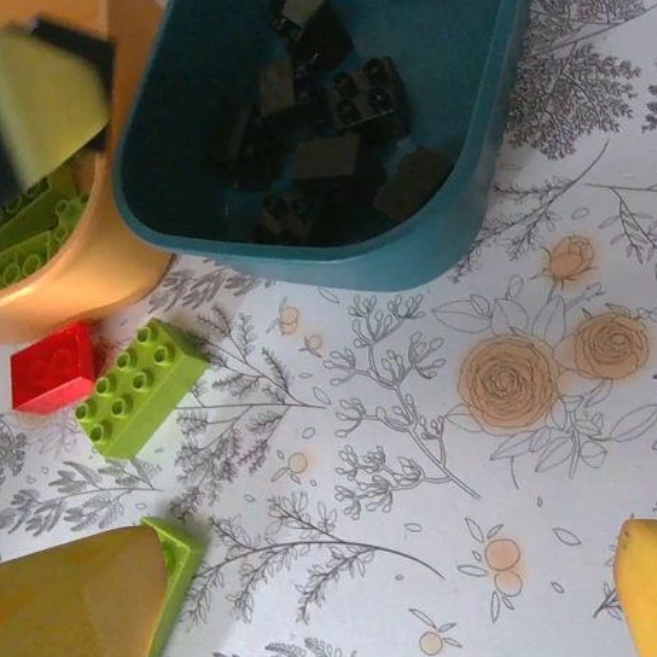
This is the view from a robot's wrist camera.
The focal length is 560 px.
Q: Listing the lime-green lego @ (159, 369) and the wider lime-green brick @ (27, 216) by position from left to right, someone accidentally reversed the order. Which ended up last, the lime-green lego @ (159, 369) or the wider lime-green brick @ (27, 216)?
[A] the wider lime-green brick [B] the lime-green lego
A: A
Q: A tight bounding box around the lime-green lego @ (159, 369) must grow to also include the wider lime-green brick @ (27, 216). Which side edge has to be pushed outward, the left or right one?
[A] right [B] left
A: B
